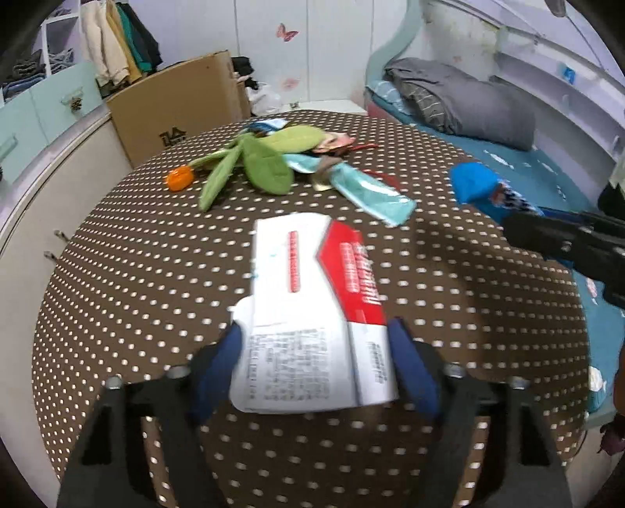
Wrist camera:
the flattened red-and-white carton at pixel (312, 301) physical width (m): 0.076
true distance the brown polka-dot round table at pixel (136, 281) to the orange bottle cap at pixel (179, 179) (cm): 11.4
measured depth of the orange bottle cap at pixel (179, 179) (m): 0.205
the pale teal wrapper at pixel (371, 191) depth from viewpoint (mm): 177
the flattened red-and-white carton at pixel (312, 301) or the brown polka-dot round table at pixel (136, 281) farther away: brown polka-dot round table
